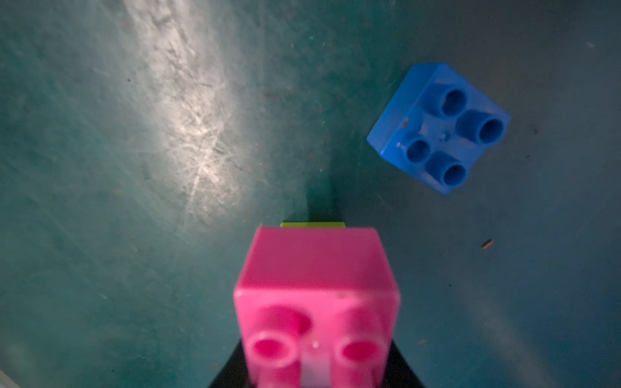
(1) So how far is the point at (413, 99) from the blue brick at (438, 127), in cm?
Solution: It's about 1.2 cm.
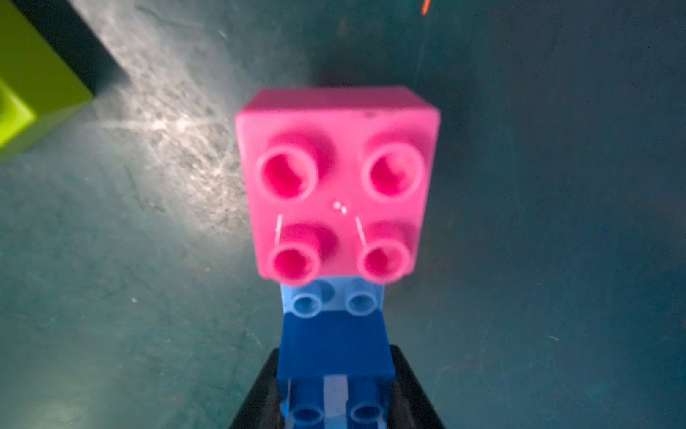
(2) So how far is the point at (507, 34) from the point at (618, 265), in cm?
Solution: It's about 10.5 cm.
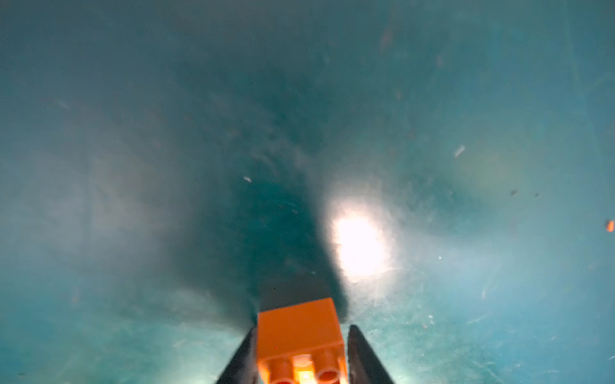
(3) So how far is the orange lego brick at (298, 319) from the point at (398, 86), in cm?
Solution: It's about 8.2 cm.
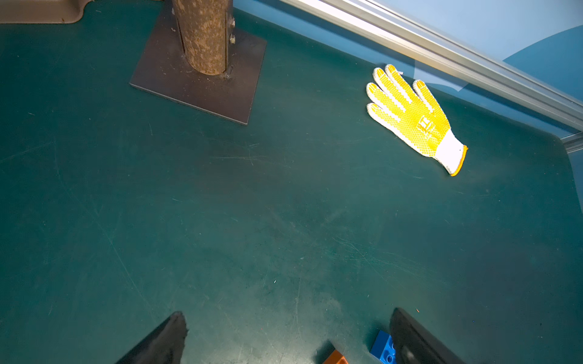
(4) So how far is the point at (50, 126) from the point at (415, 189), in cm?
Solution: It's about 49.4 cm.
